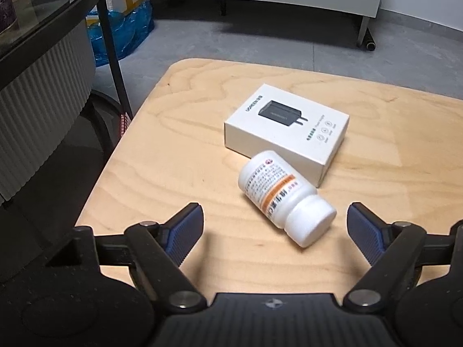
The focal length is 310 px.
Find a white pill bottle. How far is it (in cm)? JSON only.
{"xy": [278, 190], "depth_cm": 16.6}
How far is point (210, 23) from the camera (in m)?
1.220
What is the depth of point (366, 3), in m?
0.945
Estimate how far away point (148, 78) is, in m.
0.922
